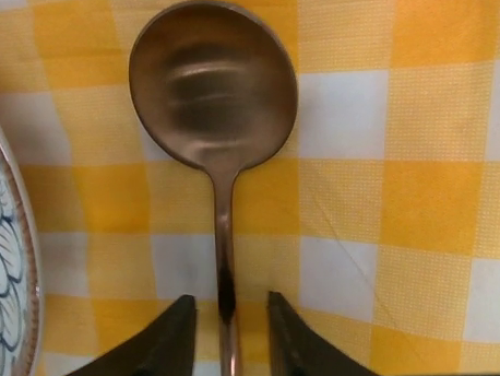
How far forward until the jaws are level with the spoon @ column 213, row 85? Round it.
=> Around 1 in
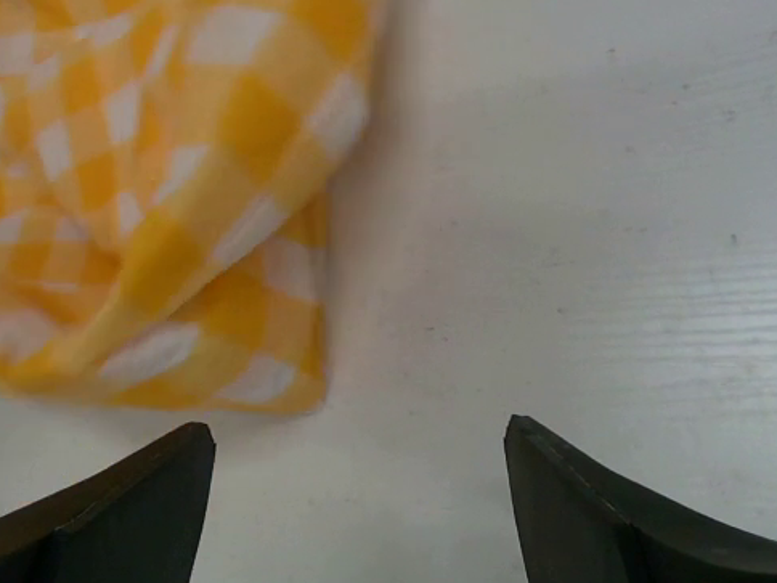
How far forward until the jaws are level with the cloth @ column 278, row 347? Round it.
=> Around 3 in
